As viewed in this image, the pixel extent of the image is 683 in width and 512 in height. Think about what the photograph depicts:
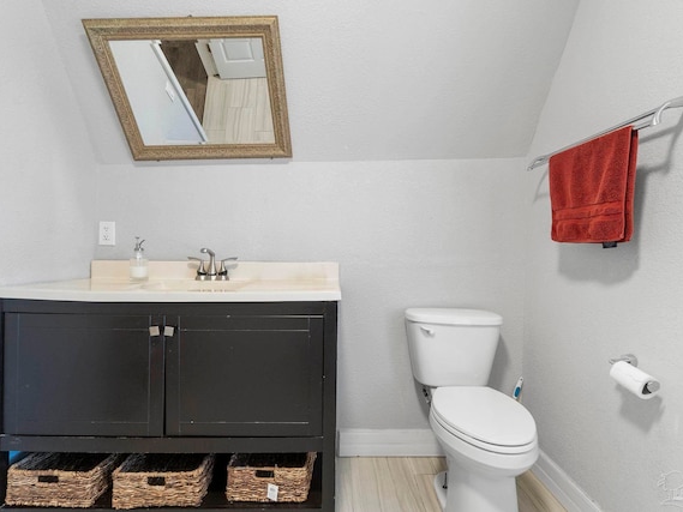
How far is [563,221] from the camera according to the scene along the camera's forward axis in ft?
4.31

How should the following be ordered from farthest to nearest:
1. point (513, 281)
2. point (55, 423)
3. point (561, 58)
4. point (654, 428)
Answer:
point (513, 281) > point (561, 58) > point (55, 423) > point (654, 428)

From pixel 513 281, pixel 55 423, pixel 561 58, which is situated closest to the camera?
pixel 55 423

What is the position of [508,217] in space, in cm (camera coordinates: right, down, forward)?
(80, -18, 177)

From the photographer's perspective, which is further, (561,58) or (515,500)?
(561,58)

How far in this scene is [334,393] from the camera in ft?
4.11

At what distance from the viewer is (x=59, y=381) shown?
1.24 metres

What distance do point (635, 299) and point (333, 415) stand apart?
1009mm

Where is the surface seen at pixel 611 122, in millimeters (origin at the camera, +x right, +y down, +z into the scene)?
(893, -440, 1227)

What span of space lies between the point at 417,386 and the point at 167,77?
179cm

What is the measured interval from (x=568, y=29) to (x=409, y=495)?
76.5 inches

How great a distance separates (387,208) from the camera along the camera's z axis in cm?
177

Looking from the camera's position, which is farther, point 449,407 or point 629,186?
point 449,407

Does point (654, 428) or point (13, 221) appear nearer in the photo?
point (654, 428)

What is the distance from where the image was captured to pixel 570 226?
127 centimetres

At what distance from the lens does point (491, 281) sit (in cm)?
178

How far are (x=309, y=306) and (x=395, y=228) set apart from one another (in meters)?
0.70

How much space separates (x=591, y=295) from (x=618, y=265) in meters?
0.17

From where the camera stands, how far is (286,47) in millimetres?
1490

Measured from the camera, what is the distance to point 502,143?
5.67 ft

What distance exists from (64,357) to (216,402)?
20.9 inches

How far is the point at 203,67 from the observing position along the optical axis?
5.13 ft

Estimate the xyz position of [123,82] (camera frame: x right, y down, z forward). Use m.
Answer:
(-0.93, -0.74, 1.57)
